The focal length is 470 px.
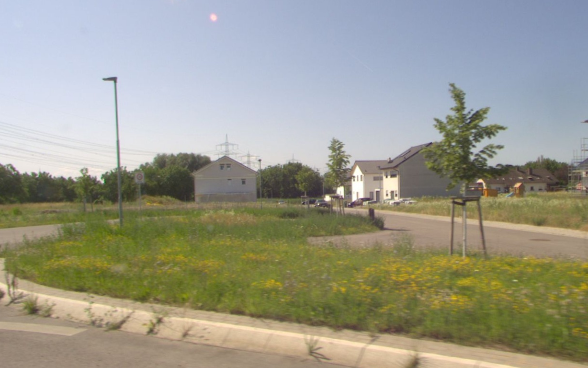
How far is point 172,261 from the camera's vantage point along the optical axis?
8.25 metres

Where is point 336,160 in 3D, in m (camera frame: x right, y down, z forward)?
(2.40, -1.23, 25.66)

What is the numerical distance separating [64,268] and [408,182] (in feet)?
204

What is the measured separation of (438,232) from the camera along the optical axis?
22.7 m

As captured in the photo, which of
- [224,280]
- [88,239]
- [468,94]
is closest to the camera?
[224,280]

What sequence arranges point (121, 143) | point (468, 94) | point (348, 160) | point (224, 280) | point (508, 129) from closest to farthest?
point (224, 280) < point (508, 129) < point (468, 94) < point (121, 143) < point (348, 160)

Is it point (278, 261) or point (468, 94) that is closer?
point (278, 261)

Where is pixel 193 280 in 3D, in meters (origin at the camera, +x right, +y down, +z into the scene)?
(-1.43, 1.34, 7.04)

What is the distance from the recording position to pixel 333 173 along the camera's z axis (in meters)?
25.9

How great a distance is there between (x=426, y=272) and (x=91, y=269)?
5.14 m

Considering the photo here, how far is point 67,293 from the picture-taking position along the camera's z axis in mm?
7057

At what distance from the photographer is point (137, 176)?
102 ft

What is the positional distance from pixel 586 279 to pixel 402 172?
62.8 m

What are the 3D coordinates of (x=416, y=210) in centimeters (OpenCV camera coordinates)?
(1192, 246, 4442)

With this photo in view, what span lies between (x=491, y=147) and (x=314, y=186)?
94.8ft

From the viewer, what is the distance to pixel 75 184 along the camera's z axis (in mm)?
44889

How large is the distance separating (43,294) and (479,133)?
8.88m

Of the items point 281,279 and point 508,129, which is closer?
point 281,279

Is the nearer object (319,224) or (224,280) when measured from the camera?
(224,280)

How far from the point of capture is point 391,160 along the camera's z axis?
7288cm

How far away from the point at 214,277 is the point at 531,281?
13.4 ft

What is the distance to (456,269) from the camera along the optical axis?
6349 millimetres

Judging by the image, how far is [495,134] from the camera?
10.4m
